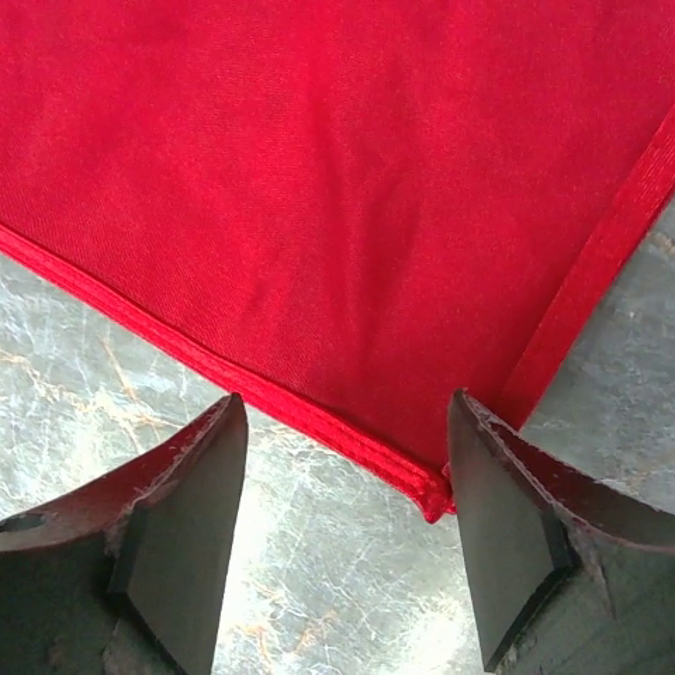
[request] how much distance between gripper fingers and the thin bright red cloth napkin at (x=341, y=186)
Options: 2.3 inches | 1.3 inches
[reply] 2.3 inches
